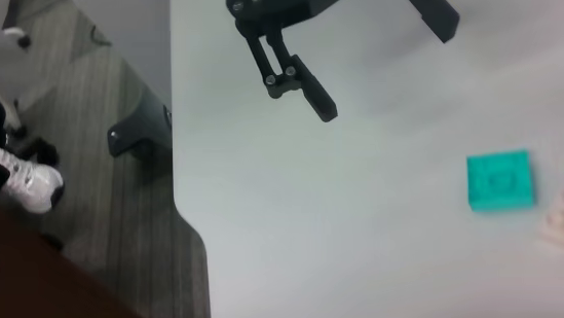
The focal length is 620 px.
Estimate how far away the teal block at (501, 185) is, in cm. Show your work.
True size ≈ 3.2 cm
Opposite edges: (499, 152), (503, 210)
Apparent size = √((503 - 499)² + (210 - 152)²) = 58 px
Depth = focal length × true size / apparent size = 620 × 3.2 / 58 = 34.2 cm
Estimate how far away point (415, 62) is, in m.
0.43
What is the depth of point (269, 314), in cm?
36.5
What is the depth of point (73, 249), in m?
1.58
